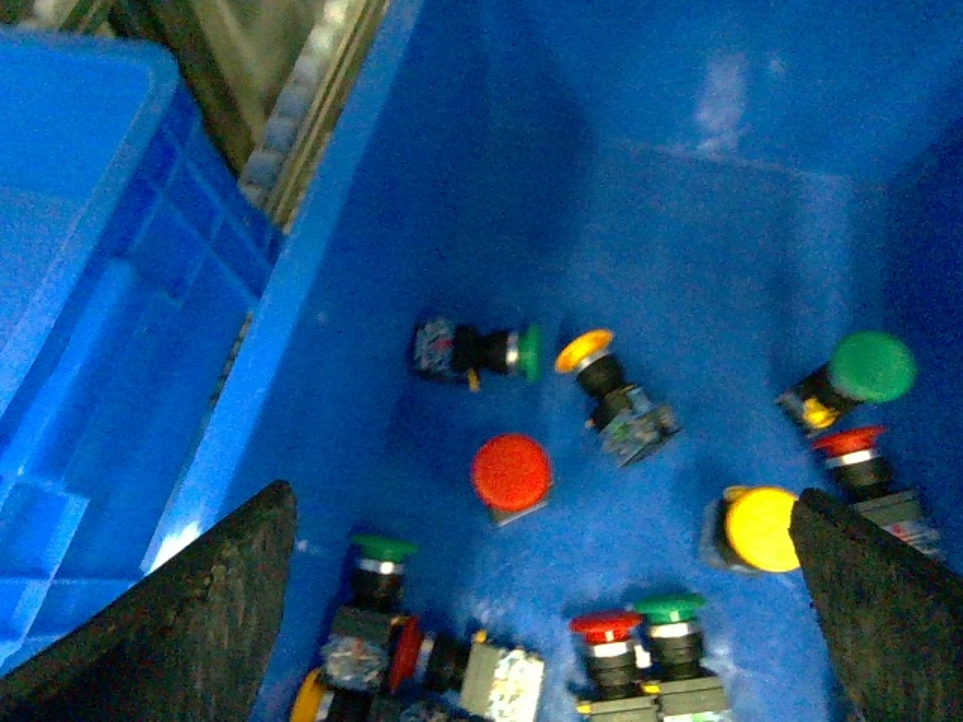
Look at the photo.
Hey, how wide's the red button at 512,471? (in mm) 40 millimetres
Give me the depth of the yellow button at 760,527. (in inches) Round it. 11 inches
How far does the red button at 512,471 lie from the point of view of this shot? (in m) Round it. 0.29 metres
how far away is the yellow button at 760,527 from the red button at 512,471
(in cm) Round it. 12 centimetres
